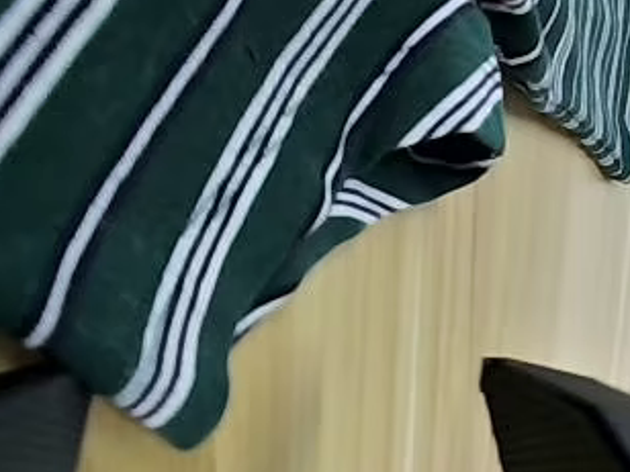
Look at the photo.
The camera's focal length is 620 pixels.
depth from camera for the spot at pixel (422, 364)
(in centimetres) 19.7 cm
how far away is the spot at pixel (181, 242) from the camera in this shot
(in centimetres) 10.2 cm
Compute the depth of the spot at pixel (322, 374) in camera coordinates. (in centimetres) 15.6 cm
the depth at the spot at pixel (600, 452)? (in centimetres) 7.0 cm
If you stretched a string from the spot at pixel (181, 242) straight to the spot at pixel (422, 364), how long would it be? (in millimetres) 117 mm
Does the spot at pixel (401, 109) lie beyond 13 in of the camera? no
